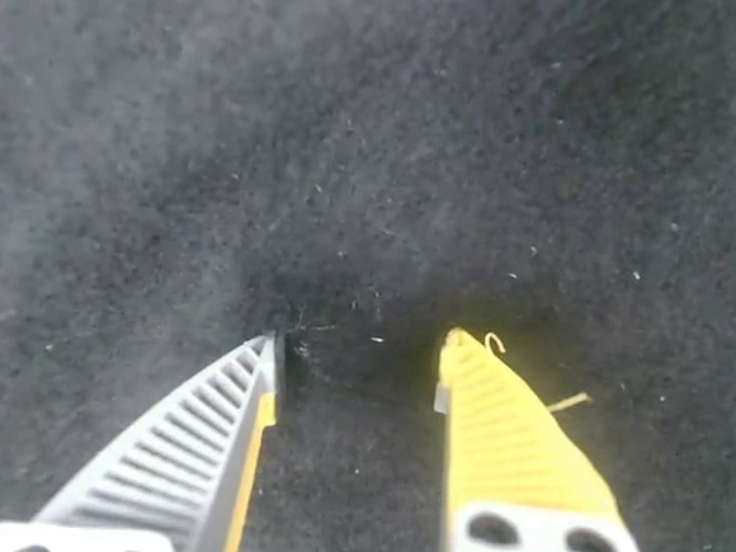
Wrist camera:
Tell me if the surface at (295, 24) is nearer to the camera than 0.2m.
yes

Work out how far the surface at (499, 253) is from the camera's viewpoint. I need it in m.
around 0.132m

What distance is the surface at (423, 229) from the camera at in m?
around 0.130m

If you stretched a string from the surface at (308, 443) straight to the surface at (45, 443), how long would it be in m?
around 0.066m

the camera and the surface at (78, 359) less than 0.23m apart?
yes

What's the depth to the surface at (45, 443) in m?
around 0.141m

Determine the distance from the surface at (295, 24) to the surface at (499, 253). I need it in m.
around 0.066m

